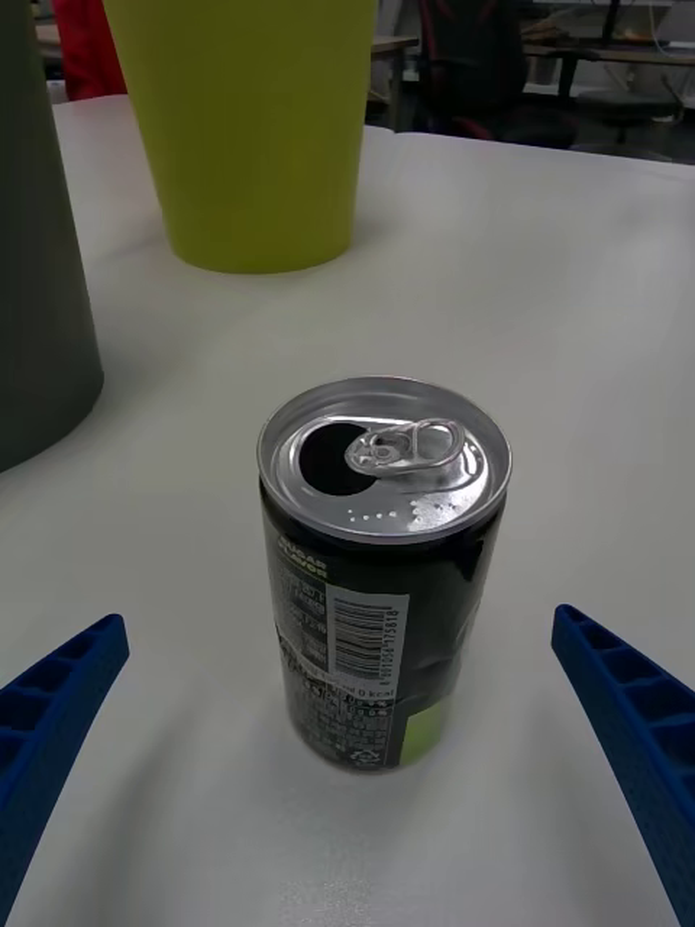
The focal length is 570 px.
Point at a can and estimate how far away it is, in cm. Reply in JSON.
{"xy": [382, 567], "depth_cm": 10.3}
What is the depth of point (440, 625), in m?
0.120
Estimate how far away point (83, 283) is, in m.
0.290
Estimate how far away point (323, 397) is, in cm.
13.2
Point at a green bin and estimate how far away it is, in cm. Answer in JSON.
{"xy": [246, 122], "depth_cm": 37.0}
